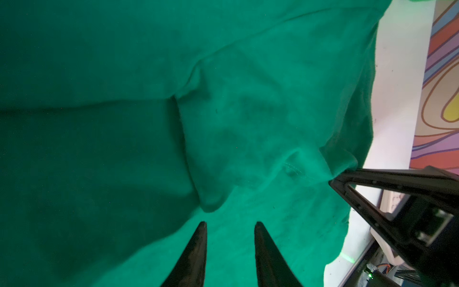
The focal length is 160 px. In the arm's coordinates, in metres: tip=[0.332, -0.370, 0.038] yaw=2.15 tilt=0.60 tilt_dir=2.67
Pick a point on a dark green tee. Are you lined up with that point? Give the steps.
Dark green tee: at (171, 108)
Going straight down, the gripper lands at: (212, 212)
Error right in the image: about -0.025 m
Error up in the image: about 0.068 m
Image right, in the arm's axes = (cos(yaw), sin(yaw)) = (cos(2.15), sin(2.15)) = (-0.547, 0.837)
Image up, in the arm's axes = (-sin(yaw), cos(yaw)) = (-0.837, -0.547)
Move = error right * image right + error up * image up = -0.025 * (-0.547, 0.837) + 0.068 * (-0.837, -0.547) = (-0.043, -0.058) m
Target = tip + move = (0.332, -0.370) + (-0.043, -0.058) = (0.289, -0.428) m
Distance to move = sqrt((-0.043)^2 + (-0.058)^2) = 0.072 m
Lined up (within 0.02 m)? 0.072 >= 0.02, so no
